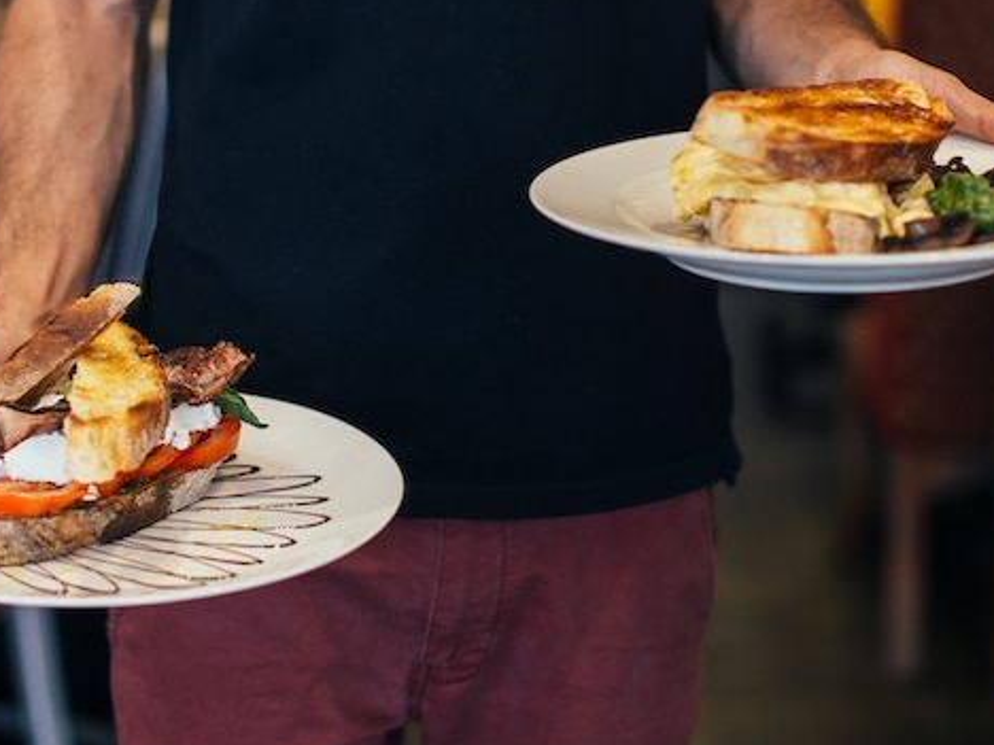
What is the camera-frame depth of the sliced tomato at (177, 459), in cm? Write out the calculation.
Edges: (130, 480), (241, 425)
True size across the line of sight ≈ 7.2 cm
Size in the image = √((241 - 130)² + (480 - 425)²) = 124 px
Focal length ≈ 2150 px
Depth = focal length × true size / size in the image = 2150 × 7.2 / 124 = 124.8 cm
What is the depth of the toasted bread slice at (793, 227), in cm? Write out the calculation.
Edges: (705, 223), (881, 237)
True size across the line of sight ≈ 9.5 cm
Size in the image = √((881 - 705)² + (237 - 223)²) = 177 px
Depth = focal length × true size / size in the image = 2150 × 9.5 / 177 = 115.4 cm
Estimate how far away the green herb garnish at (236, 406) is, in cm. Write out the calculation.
Edges: (229, 388), (262, 428)
True size across the line of sight ≈ 3.1 cm
Size in the image = √((262 - 229)² + (428 - 388)²) = 52 px
Depth = focal length × true size / size in the image = 2150 × 3.1 / 52 = 128.2 cm
